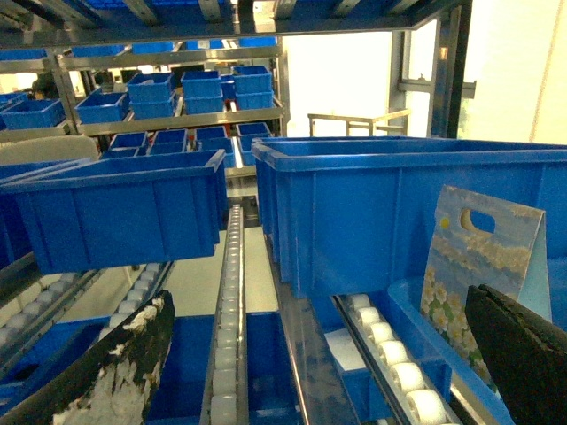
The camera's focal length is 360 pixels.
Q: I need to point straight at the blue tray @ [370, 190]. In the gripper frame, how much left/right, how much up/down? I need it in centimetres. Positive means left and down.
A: -7.9, 10.6
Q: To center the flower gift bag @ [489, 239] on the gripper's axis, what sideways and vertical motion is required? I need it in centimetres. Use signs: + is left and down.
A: -15.2, 9.2
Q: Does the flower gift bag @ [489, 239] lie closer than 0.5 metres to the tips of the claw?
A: Yes.
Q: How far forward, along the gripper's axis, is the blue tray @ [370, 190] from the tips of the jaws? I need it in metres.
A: 0.287
